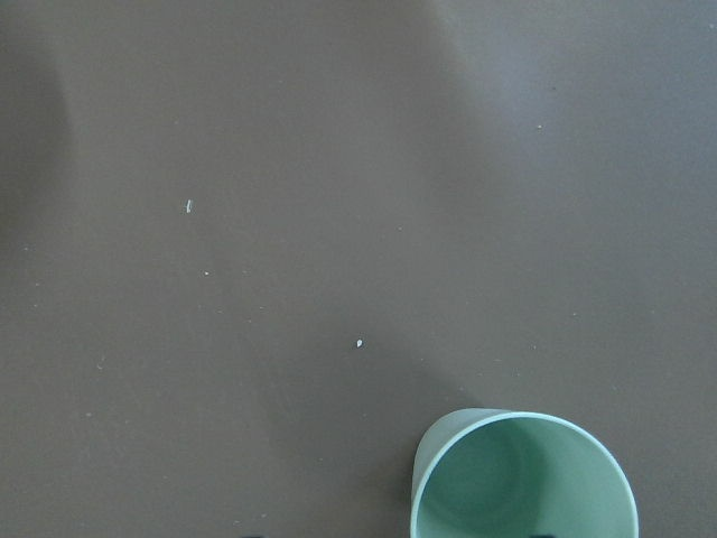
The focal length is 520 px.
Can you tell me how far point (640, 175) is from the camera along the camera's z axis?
0.907 ft

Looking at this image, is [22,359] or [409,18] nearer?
[22,359]

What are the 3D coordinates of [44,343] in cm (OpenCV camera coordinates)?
(-15.8, 3.6, 26.2)

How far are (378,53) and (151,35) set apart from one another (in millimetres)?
123

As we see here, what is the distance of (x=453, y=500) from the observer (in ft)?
0.833

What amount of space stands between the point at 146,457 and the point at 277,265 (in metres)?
0.114

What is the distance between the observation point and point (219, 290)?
26.6 cm

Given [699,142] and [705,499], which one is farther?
[699,142]

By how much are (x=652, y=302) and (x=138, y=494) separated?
27.5 centimetres

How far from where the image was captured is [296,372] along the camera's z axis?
26.2 centimetres

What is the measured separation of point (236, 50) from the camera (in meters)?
0.282

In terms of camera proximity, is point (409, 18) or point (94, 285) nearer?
point (94, 285)

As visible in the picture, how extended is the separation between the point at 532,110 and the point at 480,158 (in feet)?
0.130

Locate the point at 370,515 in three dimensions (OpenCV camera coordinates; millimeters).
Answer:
(5, 118, 254)

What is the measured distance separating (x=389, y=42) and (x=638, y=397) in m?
0.227

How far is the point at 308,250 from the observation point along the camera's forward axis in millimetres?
269

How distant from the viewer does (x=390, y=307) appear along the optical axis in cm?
26.6

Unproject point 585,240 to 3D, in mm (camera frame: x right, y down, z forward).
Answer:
(118, -17, 272)

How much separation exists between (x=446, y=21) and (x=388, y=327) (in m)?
0.170

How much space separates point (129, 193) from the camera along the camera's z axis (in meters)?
0.272

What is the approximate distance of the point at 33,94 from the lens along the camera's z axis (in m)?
0.278
